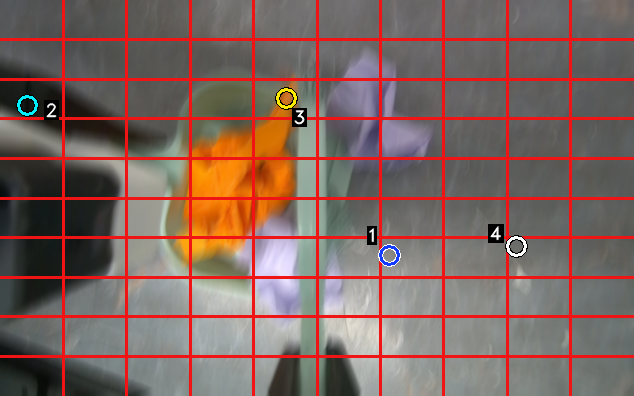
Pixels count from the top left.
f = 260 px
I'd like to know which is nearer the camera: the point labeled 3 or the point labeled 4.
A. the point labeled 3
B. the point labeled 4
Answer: A. the point labeled 3
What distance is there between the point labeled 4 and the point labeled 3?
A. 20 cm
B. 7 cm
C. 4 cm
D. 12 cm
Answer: A. 20 cm
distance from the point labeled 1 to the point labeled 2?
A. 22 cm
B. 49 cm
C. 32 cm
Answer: A. 22 cm
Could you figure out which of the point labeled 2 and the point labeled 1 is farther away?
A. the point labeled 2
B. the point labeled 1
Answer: B. the point labeled 1
